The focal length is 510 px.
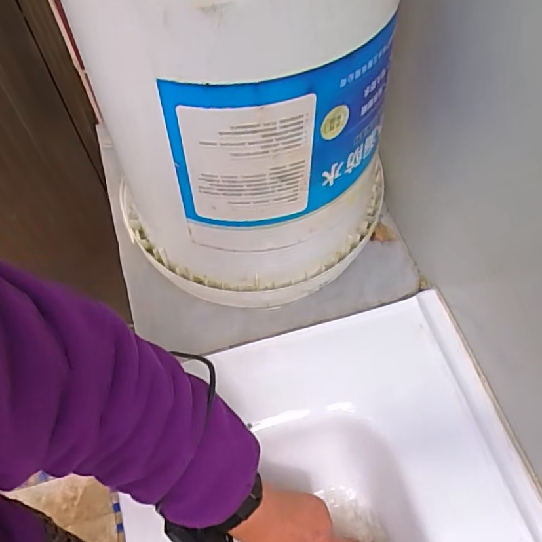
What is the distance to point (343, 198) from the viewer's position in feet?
1.688

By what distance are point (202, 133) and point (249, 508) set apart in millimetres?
315

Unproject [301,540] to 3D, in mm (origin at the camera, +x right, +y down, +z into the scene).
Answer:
(29, 259, 462)

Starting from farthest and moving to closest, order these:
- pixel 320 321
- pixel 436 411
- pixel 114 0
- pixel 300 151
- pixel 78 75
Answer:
pixel 78 75 → pixel 320 321 → pixel 436 411 → pixel 300 151 → pixel 114 0

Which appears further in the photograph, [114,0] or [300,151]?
[300,151]

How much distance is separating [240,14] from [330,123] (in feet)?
0.408

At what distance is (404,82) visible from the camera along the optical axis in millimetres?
579

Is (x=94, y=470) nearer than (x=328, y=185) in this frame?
Yes

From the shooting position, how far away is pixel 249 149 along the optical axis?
411 millimetres

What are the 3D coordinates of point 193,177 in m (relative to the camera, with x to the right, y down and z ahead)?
(-0.068, -0.077, 0.442)

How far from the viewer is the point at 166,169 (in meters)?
0.526

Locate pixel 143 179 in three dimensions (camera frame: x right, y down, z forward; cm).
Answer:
(-14.1, -9.8, 56.5)

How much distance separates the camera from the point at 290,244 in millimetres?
522

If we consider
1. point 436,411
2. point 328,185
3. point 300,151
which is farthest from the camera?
point 436,411

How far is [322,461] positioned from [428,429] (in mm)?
120

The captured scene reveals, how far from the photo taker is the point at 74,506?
1.194 m

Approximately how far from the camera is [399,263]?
634mm

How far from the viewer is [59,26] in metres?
0.669

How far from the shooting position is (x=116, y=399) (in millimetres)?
307

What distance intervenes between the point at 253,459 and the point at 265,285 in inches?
8.33

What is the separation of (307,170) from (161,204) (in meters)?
0.212

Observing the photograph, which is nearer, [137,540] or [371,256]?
[137,540]

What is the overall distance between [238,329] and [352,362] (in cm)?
13.9
